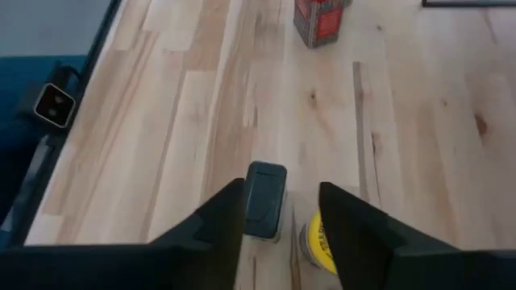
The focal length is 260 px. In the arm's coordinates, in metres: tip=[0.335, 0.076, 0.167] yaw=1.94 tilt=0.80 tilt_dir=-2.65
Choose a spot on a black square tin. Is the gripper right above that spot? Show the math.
Black square tin: pixel (264, 200)
Spot straight below the gripper: (289, 236)
Error right in the image: about -0.017 m
Error up in the image: about 0.018 m
Image right, in the arm's axes = (cos(yaw), sin(yaw)) = (cos(1.94), sin(1.94)) = (-0.361, 0.933)
Image up, in the arm's axes = (-sin(yaw), cos(yaw)) = (-0.933, -0.361)
Move = error right * image right + error up * image up = -0.017 * (-0.361, 0.933) + 0.018 * (-0.933, -0.361) = (-0.011, -0.022) m
New position = tip + move = (0.335, 0.076) + (-0.011, -0.022) = (0.324, 0.054) m
Length of the move = sqrt((-0.011)^2 + (-0.022)^2) = 0.025 m
Lined up (within 0.02 m)? 0.025 >= 0.02, so no
